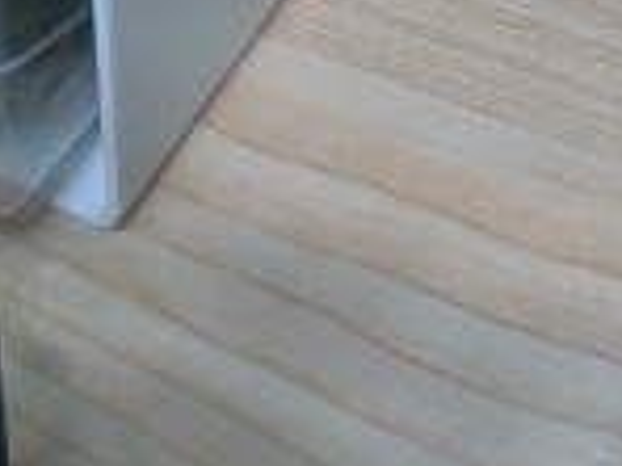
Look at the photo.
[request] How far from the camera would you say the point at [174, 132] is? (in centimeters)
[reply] That's 15.4 centimeters.
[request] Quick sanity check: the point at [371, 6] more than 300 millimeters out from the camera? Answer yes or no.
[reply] No
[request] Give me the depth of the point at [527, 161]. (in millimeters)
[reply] Somewhere near 155 millimeters.
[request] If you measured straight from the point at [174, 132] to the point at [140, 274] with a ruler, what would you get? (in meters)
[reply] Looks like 0.025 meters.
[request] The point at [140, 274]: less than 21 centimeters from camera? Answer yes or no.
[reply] Yes
